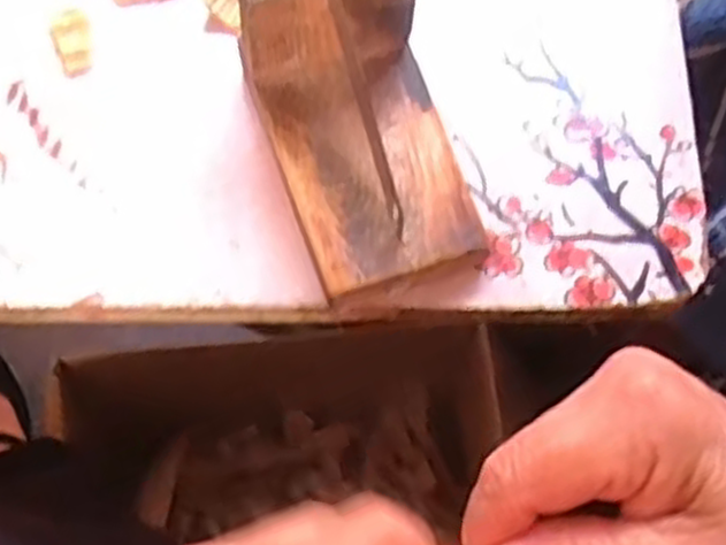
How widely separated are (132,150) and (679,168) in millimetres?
211

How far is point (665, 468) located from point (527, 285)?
4.98 inches

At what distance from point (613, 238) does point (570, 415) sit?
0.134 metres

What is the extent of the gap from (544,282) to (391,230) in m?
0.062

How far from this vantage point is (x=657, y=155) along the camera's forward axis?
0.364 metres

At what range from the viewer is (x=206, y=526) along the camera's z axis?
67.7 centimetres

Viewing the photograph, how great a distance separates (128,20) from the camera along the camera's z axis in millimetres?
375

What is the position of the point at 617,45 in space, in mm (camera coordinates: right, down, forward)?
(104, -91, 386)

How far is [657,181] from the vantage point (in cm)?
35.9

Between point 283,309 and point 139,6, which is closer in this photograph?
point 283,309

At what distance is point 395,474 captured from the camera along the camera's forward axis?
704 millimetres

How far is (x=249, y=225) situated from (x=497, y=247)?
0.093 m

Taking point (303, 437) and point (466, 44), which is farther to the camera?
point (303, 437)

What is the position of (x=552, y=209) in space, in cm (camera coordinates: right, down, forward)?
(7.3, -2.3, 35.2)

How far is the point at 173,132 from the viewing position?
0.359 meters

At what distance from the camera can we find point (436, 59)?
376 mm

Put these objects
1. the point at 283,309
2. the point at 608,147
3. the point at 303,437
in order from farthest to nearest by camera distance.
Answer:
1. the point at 303,437
2. the point at 608,147
3. the point at 283,309

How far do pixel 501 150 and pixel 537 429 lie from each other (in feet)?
0.515

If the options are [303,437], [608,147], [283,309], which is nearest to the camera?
[283,309]

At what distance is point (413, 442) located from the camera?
72.5 centimetres

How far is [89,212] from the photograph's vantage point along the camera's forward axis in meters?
0.341

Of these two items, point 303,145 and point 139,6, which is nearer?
point 303,145

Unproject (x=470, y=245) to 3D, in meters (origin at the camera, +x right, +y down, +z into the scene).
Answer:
(0.039, -0.008, 0.327)
